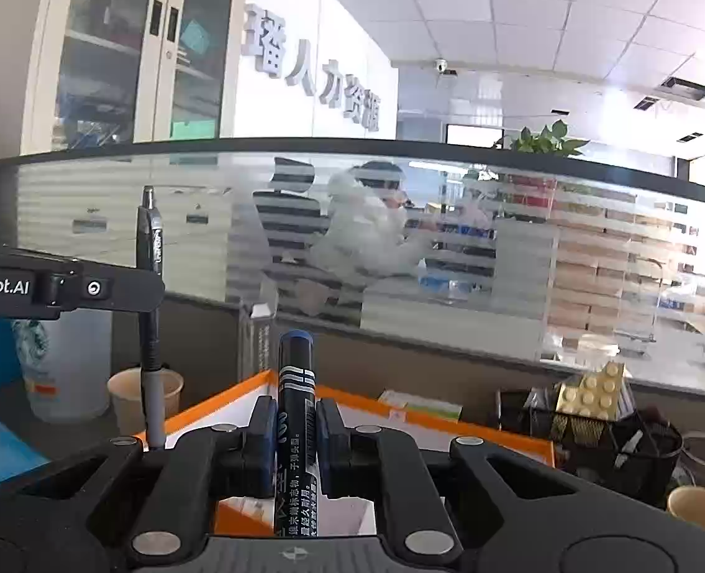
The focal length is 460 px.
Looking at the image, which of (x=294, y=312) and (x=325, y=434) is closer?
(x=325, y=434)

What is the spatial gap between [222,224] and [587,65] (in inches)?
180.21

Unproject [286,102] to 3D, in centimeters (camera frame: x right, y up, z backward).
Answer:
(-38.6, 113.9, -268.8)

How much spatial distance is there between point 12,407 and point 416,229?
0.564 meters

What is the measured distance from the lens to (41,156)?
703 millimetres

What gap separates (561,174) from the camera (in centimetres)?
43.9

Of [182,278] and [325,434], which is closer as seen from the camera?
[325,434]

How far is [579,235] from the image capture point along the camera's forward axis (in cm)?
44.3

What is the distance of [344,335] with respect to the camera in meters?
0.542

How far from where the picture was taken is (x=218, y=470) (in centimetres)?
8.2

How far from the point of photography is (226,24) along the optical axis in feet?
4.549

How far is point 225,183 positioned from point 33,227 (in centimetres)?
49.2

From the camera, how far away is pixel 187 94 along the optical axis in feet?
4.237

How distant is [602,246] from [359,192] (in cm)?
27.5

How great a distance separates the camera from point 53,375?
0.453 meters

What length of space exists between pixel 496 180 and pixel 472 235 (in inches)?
2.54

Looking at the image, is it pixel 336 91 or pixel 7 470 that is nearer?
pixel 7 470

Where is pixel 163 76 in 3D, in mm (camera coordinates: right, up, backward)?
(-517, 603, -1142)

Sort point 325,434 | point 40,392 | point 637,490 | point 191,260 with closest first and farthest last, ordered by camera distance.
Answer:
point 325,434 < point 637,490 < point 40,392 < point 191,260

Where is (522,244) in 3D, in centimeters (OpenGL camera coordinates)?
(18.0, 4.4, -46.6)

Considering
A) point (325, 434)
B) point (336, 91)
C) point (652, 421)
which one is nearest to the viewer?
point (325, 434)

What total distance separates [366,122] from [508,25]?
1.606 metres

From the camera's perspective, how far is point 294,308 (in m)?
0.568
